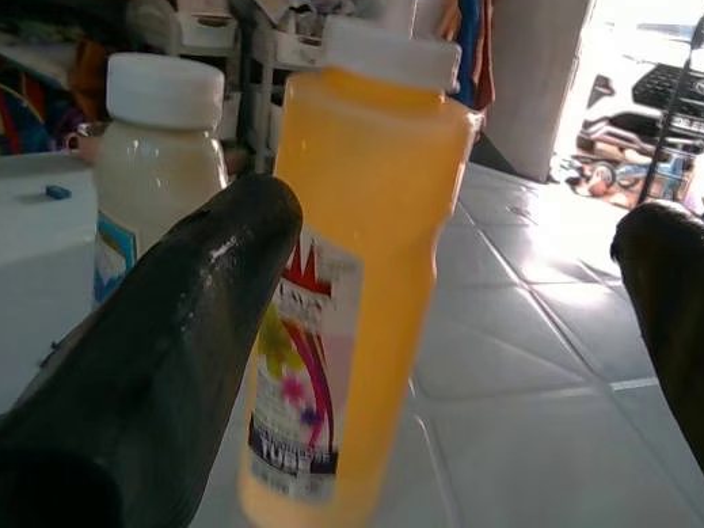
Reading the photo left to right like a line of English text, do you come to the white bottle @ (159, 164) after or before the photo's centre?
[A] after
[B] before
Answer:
B
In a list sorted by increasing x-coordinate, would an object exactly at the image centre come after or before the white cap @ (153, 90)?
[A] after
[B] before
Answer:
A
